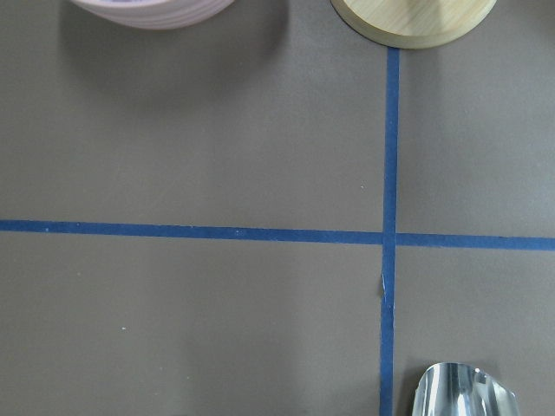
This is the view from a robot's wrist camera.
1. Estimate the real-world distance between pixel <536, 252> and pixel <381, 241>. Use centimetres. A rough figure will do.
12 centimeters
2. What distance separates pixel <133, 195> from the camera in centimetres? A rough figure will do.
34 centimeters
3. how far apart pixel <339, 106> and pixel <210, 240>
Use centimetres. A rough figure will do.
15 centimeters
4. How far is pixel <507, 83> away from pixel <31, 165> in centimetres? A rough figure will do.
41 centimeters
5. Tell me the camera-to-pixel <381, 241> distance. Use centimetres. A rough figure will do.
32 centimeters
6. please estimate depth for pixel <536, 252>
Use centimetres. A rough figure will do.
31 centimeters
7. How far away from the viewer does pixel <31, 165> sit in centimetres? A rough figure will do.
35 centimeters
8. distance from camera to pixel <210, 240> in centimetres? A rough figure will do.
33 centimeters
